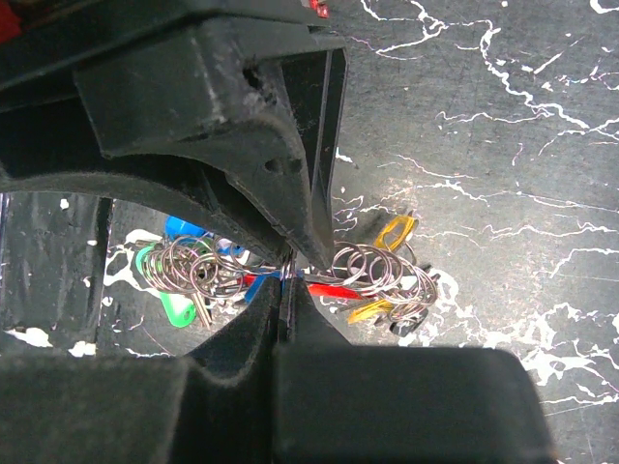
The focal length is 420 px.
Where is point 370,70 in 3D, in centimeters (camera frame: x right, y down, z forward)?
(3.5, -9.3, 24.1)

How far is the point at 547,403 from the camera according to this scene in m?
0.250

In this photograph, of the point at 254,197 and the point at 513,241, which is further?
the point at 513,241

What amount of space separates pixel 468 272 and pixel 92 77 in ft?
0.759

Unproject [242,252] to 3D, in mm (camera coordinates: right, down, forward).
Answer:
(-39, 12, 240)

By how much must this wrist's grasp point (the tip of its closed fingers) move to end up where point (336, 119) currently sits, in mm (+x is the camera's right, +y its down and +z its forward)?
(19, -59, -1)

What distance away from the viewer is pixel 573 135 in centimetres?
23.7

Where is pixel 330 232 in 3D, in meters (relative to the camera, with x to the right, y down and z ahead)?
(0.008, 0.000, 0.157)

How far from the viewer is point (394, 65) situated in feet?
0.786

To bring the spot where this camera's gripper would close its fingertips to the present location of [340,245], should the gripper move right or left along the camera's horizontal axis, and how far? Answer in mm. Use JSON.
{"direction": "right", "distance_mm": 27}

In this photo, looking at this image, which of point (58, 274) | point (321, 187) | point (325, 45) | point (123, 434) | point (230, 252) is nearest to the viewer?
point (123, 434)

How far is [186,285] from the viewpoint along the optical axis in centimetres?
24.4

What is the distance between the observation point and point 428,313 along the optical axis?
9.83 inches

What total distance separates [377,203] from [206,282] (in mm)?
109

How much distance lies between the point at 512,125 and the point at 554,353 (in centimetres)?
13.6

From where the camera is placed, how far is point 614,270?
0.793 ft

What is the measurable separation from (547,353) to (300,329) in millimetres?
217

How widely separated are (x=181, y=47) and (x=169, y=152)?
0.067ft

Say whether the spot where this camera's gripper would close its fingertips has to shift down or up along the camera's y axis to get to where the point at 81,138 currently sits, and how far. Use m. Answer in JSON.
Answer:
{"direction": "up", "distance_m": 0.037}

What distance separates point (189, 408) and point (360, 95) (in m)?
0.230

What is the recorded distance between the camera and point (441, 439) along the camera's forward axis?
1.15 inches

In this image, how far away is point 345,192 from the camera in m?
0.247

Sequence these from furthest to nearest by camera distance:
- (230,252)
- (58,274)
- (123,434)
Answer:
(58,274)
(230,252)
(123,434)

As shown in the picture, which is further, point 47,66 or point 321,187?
point 321,187

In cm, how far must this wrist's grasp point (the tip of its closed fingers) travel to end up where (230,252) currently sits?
9.5

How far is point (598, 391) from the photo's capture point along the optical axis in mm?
248

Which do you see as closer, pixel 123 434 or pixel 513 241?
pixel 123 434
